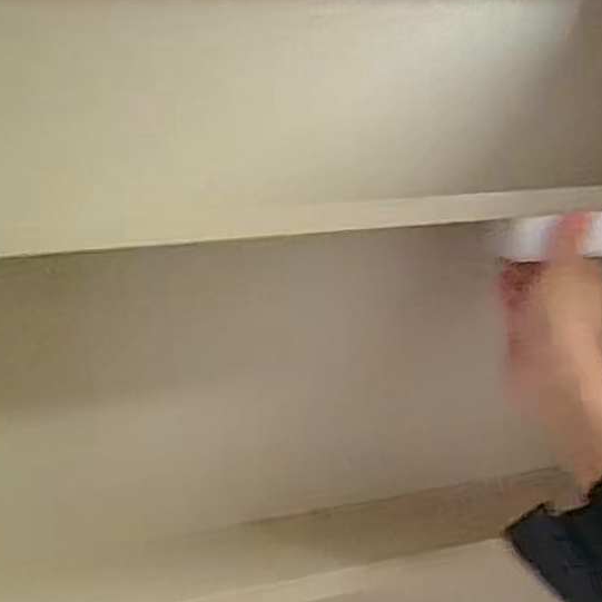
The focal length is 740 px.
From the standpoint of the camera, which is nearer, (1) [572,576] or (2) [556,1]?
(1) [572,576]

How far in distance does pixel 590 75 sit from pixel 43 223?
0.435 meters

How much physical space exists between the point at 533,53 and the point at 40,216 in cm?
40.1

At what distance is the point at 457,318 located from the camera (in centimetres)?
56.2

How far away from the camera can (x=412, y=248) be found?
57.1 cm

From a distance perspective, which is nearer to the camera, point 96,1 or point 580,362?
point 580,362

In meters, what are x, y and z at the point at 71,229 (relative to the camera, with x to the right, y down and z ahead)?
(-0.178, -0.055, 0.585)

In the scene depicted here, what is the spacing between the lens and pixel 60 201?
0.579 metres

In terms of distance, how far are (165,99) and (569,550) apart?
0.436 m

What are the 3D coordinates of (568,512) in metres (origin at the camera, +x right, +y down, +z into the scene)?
(0.141, 0.112, 0.387)

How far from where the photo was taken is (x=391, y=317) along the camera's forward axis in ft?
1.919

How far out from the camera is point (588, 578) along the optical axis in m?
0.377

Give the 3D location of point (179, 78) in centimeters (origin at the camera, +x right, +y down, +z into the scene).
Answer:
(-9.6, -17.6, 59.1)

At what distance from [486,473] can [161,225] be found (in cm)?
32.2

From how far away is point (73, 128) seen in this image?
1.886 ft

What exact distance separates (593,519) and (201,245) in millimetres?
355

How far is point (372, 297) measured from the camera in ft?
1.933

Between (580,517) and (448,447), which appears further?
(448,447)

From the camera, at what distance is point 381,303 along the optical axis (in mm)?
587

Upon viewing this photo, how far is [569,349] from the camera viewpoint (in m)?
0.397

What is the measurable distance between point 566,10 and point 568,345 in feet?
0.964
